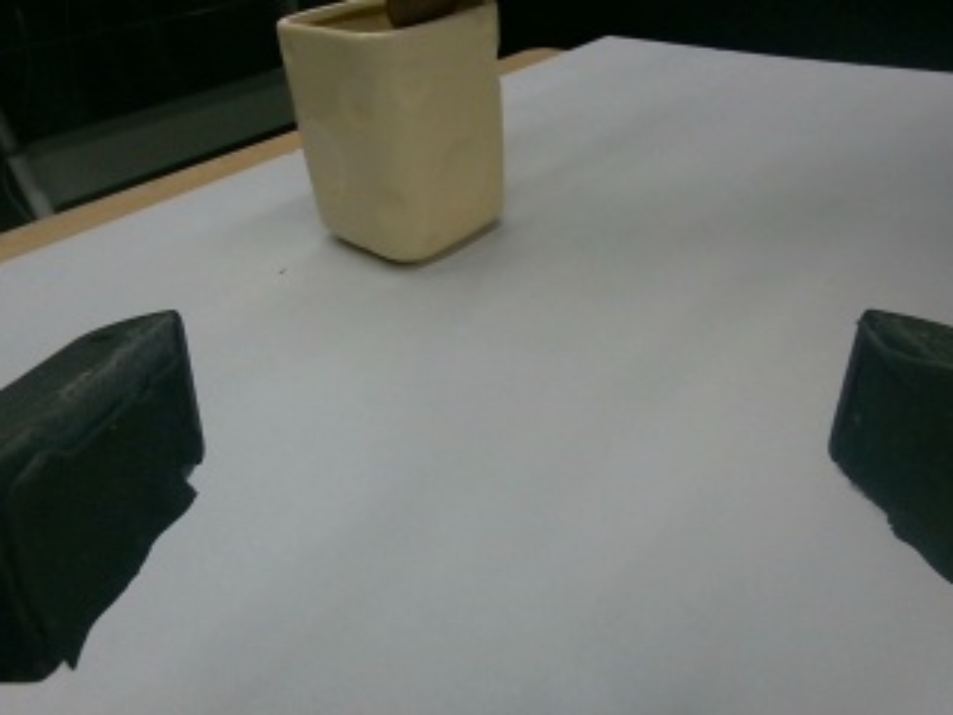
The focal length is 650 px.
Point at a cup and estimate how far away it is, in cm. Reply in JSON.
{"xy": [415, 141], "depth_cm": 28.3}
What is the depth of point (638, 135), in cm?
46.0
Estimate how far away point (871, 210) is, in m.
0.35
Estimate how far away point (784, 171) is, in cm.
39.6
